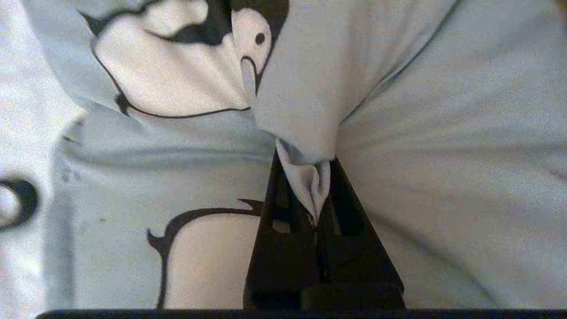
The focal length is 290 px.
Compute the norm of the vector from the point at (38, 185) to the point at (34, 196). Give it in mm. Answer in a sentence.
Measured in 3D, the distance from the point at (38, 185) to the point at (34, 196) is 13mm.
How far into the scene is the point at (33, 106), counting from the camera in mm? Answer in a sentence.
The estimated depth of the point at (33, 106) from the camera is 328mm.
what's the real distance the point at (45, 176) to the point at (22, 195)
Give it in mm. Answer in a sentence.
The point at (22, 195) lies at a distance from the point at (45, 176) of about 28mm.
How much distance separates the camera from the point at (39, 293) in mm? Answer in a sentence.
Relative to the camera, the point at (39, 293) sits at a depth of 287mm.
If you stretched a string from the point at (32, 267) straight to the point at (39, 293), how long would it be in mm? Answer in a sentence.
distance from the point at (32, 267) to the point at (39, 293) is roughly 27mm
